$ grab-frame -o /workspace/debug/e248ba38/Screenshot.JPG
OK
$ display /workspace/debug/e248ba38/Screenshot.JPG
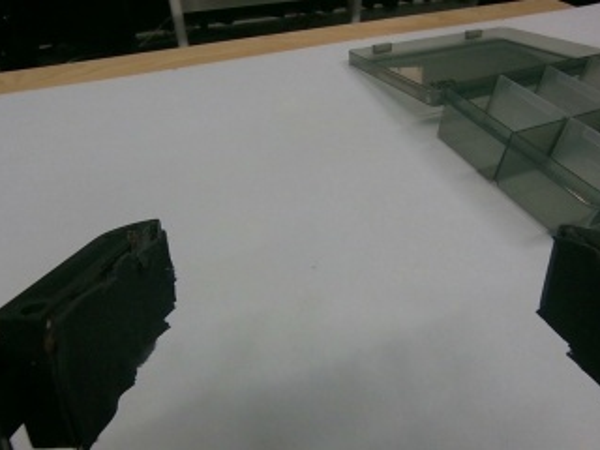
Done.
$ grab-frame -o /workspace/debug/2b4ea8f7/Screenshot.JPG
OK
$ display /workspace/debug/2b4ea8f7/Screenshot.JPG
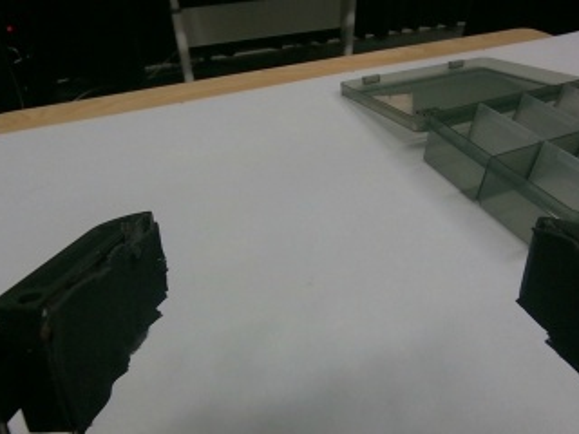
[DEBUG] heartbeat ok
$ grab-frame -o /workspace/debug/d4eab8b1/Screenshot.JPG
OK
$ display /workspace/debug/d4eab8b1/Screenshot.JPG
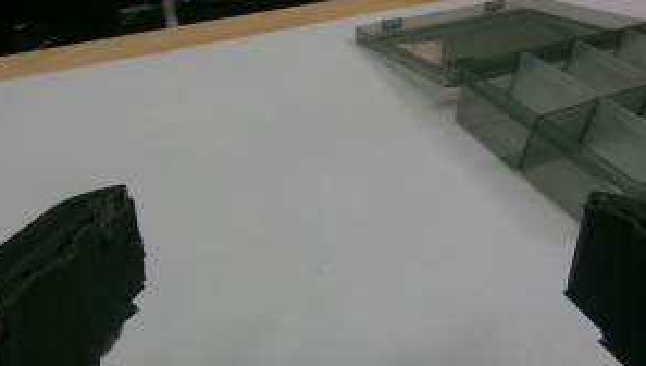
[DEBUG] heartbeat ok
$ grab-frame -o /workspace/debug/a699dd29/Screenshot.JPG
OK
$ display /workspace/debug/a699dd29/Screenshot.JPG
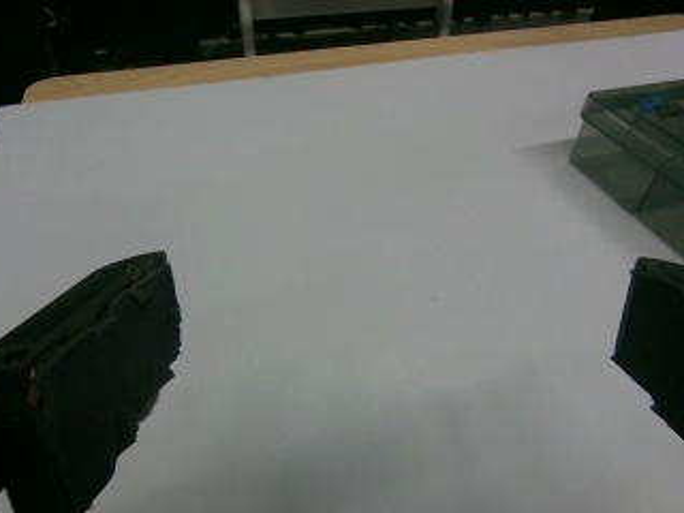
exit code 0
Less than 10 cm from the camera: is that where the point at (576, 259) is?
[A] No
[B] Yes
A
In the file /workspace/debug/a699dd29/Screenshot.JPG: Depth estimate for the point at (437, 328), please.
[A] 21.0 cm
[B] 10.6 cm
A
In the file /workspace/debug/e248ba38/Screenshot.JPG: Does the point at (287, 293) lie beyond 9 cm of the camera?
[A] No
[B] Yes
B
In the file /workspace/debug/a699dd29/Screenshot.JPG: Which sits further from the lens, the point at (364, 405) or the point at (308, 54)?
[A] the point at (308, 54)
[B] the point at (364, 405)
A
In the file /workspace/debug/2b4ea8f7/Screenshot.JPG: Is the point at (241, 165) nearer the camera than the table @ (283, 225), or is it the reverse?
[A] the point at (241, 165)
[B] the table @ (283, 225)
B
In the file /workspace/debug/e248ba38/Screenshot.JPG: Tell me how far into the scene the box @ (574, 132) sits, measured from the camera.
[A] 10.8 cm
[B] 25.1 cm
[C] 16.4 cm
B
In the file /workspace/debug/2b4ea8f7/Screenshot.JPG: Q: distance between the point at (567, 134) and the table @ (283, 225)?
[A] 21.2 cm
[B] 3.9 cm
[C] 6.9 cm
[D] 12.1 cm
A
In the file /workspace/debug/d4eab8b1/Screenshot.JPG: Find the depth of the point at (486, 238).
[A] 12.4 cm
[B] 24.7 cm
B
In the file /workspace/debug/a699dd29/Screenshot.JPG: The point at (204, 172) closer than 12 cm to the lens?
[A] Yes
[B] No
B
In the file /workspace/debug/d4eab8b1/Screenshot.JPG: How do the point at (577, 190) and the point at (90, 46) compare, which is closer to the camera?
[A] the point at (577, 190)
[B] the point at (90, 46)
A
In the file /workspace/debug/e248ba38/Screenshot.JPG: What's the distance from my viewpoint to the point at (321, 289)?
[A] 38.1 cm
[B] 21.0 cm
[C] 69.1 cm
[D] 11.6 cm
B
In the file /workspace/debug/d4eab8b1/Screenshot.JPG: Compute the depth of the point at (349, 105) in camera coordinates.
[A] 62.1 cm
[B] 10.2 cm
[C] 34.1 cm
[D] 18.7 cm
C
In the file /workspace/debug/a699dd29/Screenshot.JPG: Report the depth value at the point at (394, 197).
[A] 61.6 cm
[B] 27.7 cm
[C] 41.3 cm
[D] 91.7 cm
B
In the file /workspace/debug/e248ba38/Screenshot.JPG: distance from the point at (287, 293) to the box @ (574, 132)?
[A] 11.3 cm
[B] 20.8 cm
B
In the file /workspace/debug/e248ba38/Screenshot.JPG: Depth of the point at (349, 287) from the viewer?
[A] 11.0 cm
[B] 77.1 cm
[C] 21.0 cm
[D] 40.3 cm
C
